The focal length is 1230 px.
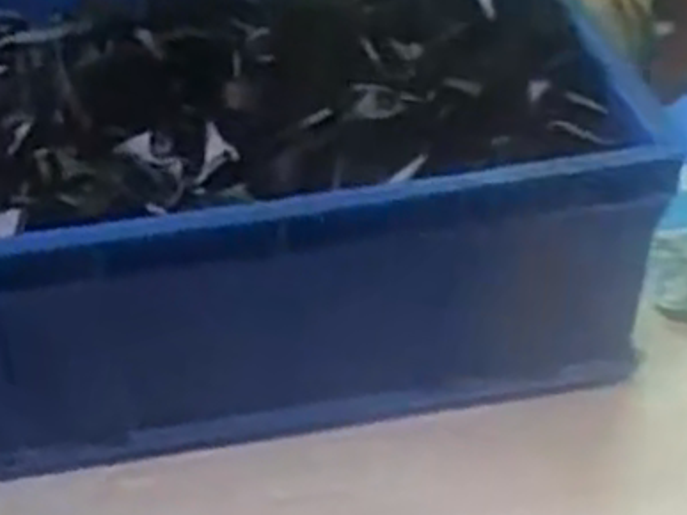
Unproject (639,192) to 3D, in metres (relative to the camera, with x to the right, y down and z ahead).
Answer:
(0.123, -0.027, 0.512)

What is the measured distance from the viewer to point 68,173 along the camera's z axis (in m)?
0.540

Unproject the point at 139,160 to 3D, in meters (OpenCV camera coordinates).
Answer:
(-0.090, -0.042, 0.544)

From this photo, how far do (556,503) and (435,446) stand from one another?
6.5 centimetres

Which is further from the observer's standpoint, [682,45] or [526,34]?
[682,45]

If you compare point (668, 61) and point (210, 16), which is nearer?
point (210, 16)

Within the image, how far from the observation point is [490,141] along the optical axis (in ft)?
1.733

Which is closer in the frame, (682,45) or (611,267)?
(611,267)

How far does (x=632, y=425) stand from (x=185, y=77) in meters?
0.262

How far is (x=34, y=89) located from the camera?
0.585m

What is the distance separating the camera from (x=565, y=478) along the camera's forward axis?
1.703ft

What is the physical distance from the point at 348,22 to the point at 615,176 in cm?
16.9

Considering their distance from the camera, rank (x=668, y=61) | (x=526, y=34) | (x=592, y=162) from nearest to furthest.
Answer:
(x=592, y=162)
(x=526, y=34)
(x=668, y=61)

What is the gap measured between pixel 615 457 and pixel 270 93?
0.225 m

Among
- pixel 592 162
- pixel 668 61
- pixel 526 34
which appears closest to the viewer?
pixel 592 162

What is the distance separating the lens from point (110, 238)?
47.6 centimetres

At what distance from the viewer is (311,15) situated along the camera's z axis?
0.619 metres

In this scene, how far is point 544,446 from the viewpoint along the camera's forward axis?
536 mm

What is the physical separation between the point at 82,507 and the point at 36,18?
265mm

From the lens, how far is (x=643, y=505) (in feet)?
1.654

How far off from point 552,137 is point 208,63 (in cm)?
17.1

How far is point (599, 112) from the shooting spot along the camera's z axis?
1.756ft

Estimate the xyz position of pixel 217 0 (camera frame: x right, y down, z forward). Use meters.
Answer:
(-0.063, -0.127, 0.619)
